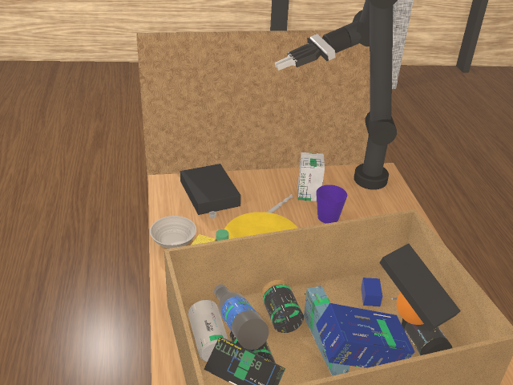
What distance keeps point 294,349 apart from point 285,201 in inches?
20.60

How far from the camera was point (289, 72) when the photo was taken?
6.247 ft

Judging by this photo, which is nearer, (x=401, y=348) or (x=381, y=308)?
(x=401, y=348)

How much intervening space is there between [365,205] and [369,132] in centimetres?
20.9

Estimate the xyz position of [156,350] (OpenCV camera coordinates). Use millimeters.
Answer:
(-211, 332, 1251)

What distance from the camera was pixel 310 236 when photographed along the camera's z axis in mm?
1347

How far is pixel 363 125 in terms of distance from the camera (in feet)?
6.779

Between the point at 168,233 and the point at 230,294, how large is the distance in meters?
0.417

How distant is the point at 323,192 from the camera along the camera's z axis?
5.368 ft

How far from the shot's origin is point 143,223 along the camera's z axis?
2684 mm

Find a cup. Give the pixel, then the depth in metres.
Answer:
(330, 208), 1.583 metres

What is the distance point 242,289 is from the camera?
138.2cm

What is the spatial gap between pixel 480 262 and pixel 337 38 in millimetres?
1429

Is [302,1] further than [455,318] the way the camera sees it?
Yes

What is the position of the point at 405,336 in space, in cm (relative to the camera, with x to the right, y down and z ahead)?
(28.8, 27.9, 114.9)

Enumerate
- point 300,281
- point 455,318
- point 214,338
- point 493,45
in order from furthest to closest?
1. point 493,45
2. point 300,281
3. point 455,318
4. point 214,338

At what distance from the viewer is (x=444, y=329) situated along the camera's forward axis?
1.329 meters

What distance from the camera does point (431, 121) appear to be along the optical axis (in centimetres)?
359.8
